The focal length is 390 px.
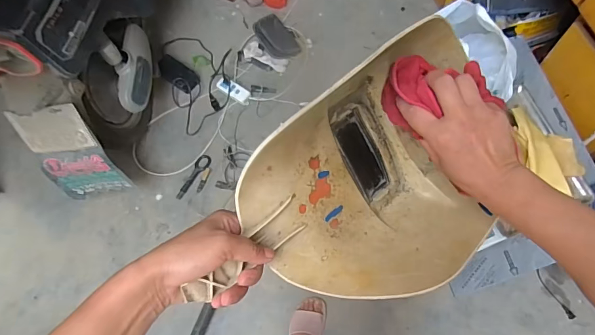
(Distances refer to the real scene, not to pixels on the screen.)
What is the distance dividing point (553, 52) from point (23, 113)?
157.3cm

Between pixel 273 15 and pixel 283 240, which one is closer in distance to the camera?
pixel 283 240

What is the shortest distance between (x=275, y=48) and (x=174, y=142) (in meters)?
0.589

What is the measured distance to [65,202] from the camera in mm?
1565

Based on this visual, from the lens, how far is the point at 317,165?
1.440 ft

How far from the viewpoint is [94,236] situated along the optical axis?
1553 millimetres

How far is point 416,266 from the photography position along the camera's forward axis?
39.7cm

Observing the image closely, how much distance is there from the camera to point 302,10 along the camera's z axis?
6.065 feet

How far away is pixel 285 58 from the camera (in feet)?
5.749

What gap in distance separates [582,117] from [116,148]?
159.5 centimetres

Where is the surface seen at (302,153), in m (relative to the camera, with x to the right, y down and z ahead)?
(0.007, -0.015, 0.421)

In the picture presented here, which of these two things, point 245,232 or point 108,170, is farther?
point 108,170

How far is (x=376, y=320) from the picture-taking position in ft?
4.335

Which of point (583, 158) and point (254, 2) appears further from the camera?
point (254, 2)

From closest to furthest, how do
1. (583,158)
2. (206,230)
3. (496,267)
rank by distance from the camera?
(206,230) → (496,267) → (583,158)

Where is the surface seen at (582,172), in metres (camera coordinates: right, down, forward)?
(0.680, 0.011, 0.843)

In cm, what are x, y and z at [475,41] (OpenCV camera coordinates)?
(48.3, -34.0, 100.8)

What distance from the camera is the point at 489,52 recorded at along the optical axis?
0.970 meters

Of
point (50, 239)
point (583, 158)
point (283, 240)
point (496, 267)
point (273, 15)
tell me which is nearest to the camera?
point (283, 240)

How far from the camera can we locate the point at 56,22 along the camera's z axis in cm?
114.8

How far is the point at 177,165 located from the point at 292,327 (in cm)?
78.1

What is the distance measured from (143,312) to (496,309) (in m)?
1.310

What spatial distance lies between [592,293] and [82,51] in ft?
4.431
